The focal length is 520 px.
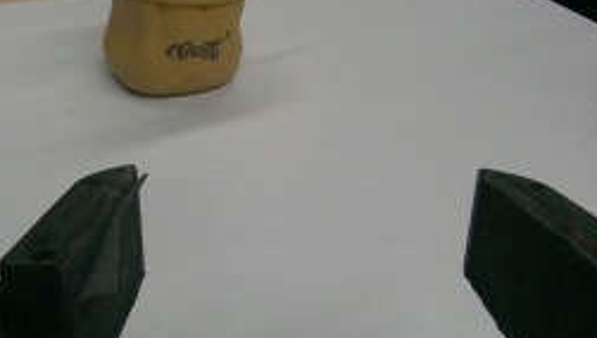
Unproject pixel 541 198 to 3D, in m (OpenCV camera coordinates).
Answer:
(0.040, 0.005, 0.090)

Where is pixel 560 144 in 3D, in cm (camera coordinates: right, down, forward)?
(17.8, -1.7, 36.9)

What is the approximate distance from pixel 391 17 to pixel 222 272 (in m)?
0.330

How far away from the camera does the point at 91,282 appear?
73 mm

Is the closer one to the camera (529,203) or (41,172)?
(529,203)

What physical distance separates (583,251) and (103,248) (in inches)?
2.75

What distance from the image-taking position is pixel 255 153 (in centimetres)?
29.0

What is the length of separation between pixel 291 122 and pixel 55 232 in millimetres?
252

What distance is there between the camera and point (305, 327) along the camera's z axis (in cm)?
21.3

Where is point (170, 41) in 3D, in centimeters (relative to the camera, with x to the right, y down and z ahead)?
(-7.2, -7.1, 28.4)

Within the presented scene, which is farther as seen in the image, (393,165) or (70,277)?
(393,165)

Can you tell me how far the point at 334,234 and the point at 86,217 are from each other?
188mm

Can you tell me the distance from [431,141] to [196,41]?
0.159 m

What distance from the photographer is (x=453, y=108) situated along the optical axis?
0.375 meters

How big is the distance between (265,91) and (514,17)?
0.322 meters

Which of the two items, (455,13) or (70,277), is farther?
(455,13)

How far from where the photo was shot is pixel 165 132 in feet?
0.939

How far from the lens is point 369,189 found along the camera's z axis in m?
0.289

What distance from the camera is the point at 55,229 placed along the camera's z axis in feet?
0.240

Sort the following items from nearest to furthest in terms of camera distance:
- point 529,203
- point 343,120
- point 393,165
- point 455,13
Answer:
1. point 529,203
2. point 393,165
3. point 343,120
4. point 455,13

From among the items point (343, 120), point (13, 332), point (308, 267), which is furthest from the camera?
point (343, 120)

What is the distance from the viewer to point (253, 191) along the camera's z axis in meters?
0.267

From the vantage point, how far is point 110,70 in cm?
30.5
